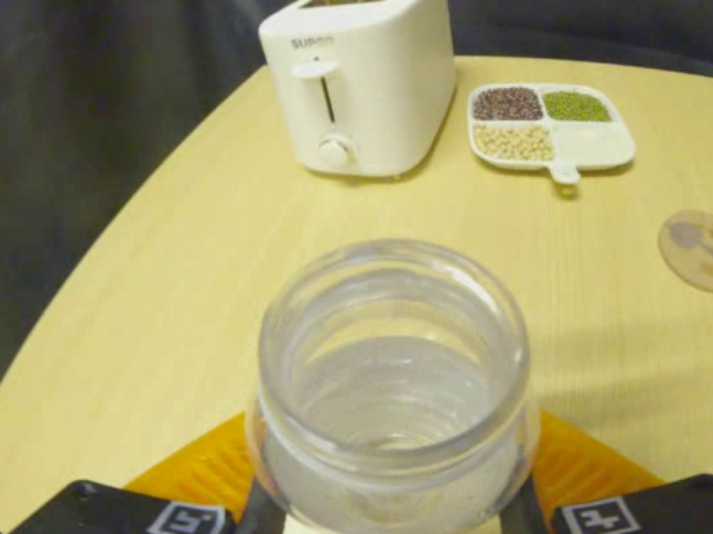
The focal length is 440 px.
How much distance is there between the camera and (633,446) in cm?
19.9

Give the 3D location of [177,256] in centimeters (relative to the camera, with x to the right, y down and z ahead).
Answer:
(-15.8, -0.9, 37.1)

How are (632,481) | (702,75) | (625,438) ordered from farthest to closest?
(702,75) > (625,438) > (632,481)

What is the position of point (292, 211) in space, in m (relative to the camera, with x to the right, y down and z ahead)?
(-0.056, -0.055, 0.383)

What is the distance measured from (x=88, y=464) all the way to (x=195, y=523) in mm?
262

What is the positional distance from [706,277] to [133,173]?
662mm

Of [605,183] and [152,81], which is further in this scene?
[152,81]

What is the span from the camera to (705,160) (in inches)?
12.89

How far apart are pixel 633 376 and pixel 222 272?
31.0 cm

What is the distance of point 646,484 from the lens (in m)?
0.078

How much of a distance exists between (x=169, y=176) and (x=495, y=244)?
0.361 meters

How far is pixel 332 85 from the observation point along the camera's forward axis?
308mm

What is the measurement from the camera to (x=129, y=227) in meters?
0.417

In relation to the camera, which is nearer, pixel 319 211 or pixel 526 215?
pixel 526 215

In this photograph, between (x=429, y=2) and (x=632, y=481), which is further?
(x=429, y=2)

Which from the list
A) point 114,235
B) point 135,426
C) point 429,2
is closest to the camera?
point 135,426

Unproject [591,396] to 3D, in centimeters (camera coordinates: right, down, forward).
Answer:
(13.6, 9.2, 22.7)

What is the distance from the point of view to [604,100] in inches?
15.39

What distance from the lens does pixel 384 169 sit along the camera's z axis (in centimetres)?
37.1

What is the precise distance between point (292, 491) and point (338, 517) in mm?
13

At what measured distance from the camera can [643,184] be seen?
325 mm

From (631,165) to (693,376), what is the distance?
232 mm

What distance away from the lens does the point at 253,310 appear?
1.046ft
